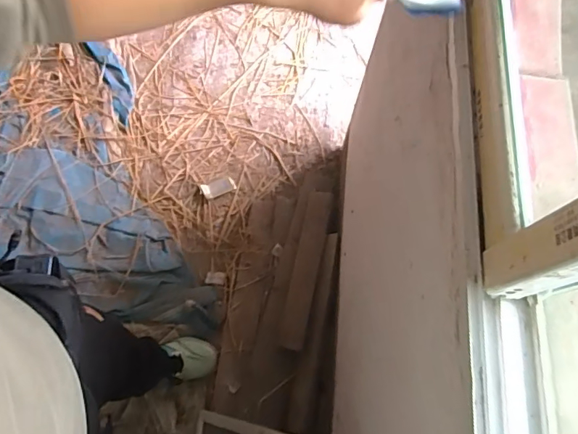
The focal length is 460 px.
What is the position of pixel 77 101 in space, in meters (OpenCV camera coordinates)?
(-0.743, -0.409, 1.578)

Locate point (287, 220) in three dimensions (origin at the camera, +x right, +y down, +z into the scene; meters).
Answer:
(-0.004, 0.010, 1.461)

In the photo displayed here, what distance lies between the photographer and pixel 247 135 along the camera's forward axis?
157.1cm

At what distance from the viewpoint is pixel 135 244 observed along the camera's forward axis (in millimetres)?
1426

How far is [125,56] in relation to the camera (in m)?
1.643

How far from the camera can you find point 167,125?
1.569 meters

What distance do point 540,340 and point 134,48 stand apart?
65.16 inches

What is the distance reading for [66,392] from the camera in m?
0.455

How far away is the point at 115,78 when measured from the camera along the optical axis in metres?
1.594

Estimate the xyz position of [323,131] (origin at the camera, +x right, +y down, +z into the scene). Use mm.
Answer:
(123, -302, 1587)

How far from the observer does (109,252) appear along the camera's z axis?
4.641 ft

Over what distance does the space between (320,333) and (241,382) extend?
256 mm

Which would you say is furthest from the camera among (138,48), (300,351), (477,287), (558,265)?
(138,48)

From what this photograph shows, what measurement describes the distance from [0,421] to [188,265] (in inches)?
44.89

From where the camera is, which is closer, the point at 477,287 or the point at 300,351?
the point at 477,287

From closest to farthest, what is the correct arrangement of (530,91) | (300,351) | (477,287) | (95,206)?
(477,287)
(530,91)
(300,351)
(95,206)

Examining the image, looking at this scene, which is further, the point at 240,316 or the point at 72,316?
the point at 240,316

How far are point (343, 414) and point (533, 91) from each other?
0.792 meters

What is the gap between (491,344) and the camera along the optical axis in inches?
16.21

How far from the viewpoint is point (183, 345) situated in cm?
131.5

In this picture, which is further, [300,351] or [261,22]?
[261,22]

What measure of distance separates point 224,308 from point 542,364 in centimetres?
105.3

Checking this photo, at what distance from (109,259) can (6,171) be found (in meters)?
0.474
